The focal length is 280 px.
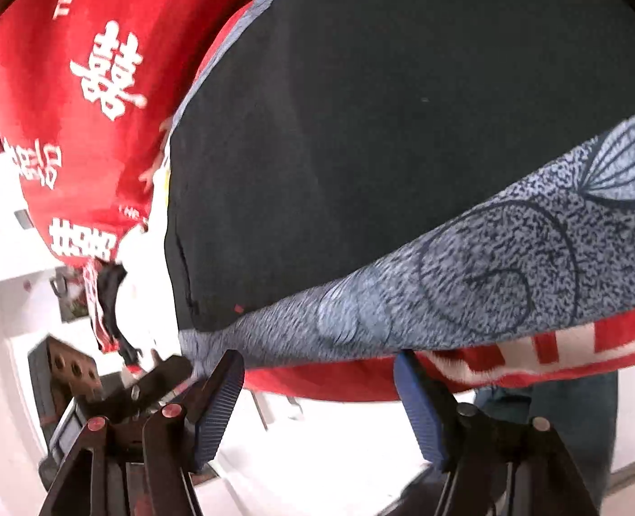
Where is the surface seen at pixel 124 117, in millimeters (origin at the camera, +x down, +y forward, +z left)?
(-290, 402, 379)

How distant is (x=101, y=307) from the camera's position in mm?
990

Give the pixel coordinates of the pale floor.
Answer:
(302, 462)

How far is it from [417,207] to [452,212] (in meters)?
0.011

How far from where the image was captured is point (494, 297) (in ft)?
0.201

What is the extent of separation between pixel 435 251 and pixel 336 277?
41 millimetres

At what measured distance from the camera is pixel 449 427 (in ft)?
0.187

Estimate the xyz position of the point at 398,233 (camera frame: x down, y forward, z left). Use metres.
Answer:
(-0.008, 0.083, -0.025)

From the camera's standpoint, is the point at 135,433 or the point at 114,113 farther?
the point at 114,113

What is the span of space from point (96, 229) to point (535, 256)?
1.178 m

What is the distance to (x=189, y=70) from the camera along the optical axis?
36.8 cm

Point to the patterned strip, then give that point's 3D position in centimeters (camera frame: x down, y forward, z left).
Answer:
(483,274), at (0.3, 6.4, -4.3)

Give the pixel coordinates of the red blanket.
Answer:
(75, 110)

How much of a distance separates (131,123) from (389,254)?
592mm

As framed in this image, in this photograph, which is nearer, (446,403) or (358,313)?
(446,403)

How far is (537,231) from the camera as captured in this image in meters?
0.052

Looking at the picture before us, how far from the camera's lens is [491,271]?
6.2 cm

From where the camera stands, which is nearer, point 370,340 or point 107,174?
point 370,340

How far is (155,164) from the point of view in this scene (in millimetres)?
602

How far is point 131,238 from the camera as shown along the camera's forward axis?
0.842 m

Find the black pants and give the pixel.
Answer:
[393,131]
